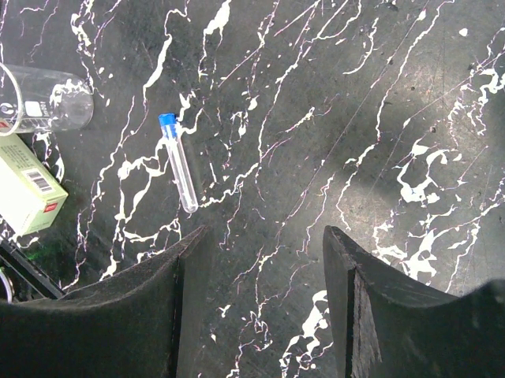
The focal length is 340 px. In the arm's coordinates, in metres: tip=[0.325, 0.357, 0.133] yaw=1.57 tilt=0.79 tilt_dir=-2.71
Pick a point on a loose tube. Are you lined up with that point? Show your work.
Loose tube: pixel (180, 168)
Where the gripper would land if lowered straight down: (331, 191)
Gap right in the picture: about -0.131 m
Gap up in the picture: about 0.013 m
Picture right, in the arm's axes = (cos(yaw), sin(yaw)) = (cos(1.57), sin(1.57)) = (0.001, 1.000)
Picture up, in the arm's axes = (-sin(yaw), cos(yaw)) = (-1.000, 0.001)
Move = gap right * picture right + gap up * picture up = -0.131 * (0.001, 1.000) + 0.013 * (-1.000, 0.001) = (-0.013, -0.131) m
Goal = tip + move = (0.325, 0.357) + (-0.013, -0.131) = (0.312, 0.226) m
Distance to move = sqrt((-0.013)^2 + (-0.131)^2) = 0.132 m
Lined up (within 0.02 m)? 0.132 >= 0.02, so no
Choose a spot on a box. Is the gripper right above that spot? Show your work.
Box: pixel (9, 179)
Where the gripper would land if lowered straight down: (331, 191)
Gap right in the picture: about -0.314 m
Gap up in the picture: about -0.002 m
Picture right, in the arm's axes = (cos(yaw), sin(yaw)) = (cos(1.57), sin(1.57)) = (0.001, 1.000)
Picture up, in the arm's axes = (-sin(yaw), cos(yaw)) = (-1.000, 0.001)
Move = gap right * picture right + gap up * picture up = -0.314 * (0.001, 1.000) + (-0.002) * (-1.000, 0.001) = (0.002, -0.314) m
Goal = tip + move = (0.325, 0.357) + (0.002, -0.314) = (0.327, 0.043) m
Distance to move = sqrt(0.002^2 + (-0.314)^2) = 0.314 m
Lined up (within 0.02 m)? 0.314 >= 0.02, so no
